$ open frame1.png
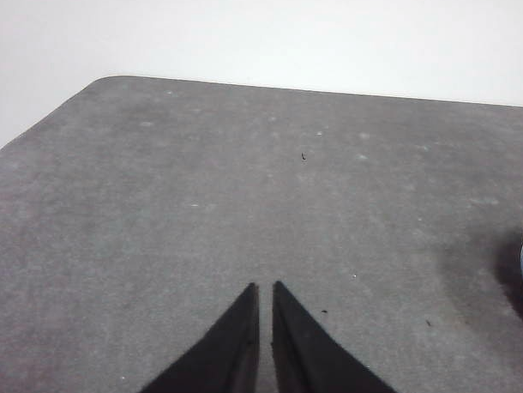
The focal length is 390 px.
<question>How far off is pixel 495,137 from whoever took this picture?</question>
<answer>approximately 58.4 cm</answer>
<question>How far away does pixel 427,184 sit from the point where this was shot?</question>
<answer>approximately 44.2 cm</answer>
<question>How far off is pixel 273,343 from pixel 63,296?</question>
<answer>approximately 14.7 cm</answer>
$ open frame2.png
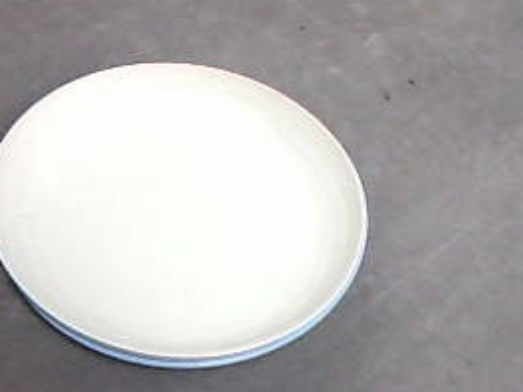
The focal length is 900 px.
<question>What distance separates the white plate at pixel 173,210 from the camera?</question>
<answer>approximately 54.1 cm</answer>
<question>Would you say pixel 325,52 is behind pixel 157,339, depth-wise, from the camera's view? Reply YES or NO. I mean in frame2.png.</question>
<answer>YES</answer>
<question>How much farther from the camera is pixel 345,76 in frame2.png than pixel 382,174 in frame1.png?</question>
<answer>16.8 cm</answer>
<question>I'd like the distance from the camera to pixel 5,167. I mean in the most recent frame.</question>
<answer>approximately 53.6 cm</answer>
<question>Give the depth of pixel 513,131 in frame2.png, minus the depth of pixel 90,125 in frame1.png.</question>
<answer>9.4 cm</answer>
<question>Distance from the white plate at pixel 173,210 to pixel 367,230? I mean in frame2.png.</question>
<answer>approximately 11.4 cm</answer>
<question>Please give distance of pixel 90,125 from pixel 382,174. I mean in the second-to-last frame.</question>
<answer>approximately 37.7 cm</answer>
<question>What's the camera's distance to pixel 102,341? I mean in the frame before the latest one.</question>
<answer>approximately 24.1 cm</answer>
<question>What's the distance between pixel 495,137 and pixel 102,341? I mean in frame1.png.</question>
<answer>approximately 59.3 cm</answer>
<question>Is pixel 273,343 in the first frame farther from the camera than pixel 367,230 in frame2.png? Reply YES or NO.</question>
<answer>NO</answer>
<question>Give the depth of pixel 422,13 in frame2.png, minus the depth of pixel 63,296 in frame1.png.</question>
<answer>39.9 cm</answer>
